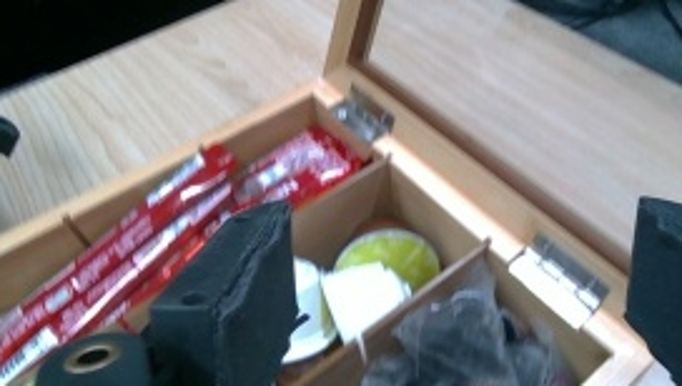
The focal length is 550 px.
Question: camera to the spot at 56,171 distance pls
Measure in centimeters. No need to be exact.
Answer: 41 centimeters

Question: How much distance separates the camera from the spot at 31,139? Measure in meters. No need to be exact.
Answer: 0.43 meters

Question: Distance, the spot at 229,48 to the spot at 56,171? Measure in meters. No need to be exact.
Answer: 0.17 meters

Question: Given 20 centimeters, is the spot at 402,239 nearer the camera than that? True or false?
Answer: False

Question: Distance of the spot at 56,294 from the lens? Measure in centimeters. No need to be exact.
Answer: 27 centimeters

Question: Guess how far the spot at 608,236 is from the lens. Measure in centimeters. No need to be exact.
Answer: 20 centimeters

